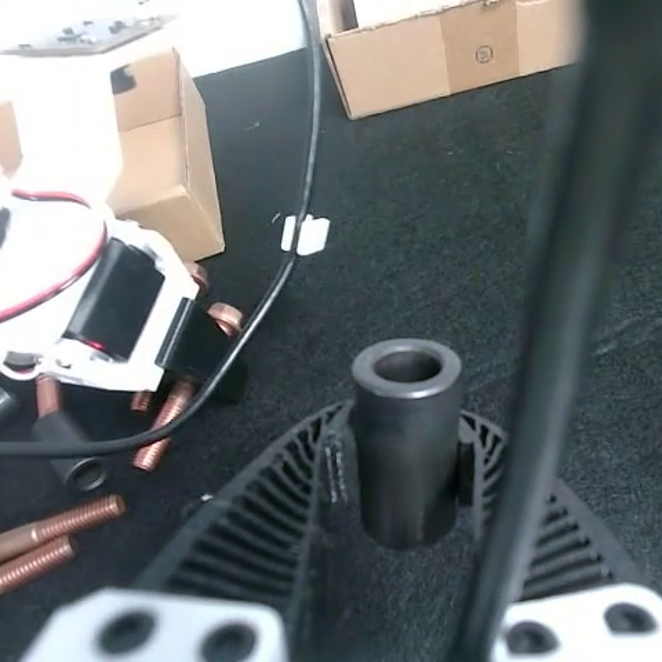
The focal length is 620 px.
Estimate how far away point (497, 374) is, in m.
0.238
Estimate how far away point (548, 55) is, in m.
0.348
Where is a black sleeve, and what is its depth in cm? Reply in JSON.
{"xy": [407, 414], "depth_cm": 10.3}
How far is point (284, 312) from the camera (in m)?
0.287
